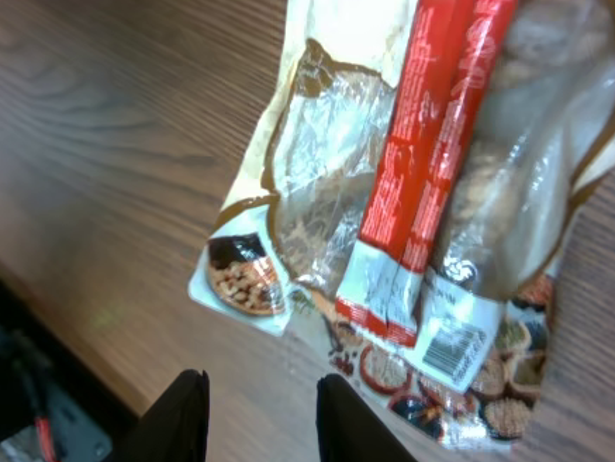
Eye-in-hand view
> How far is the snack pouch at (x=610, y=55) from where the fingertips are?
14.2 centimetres
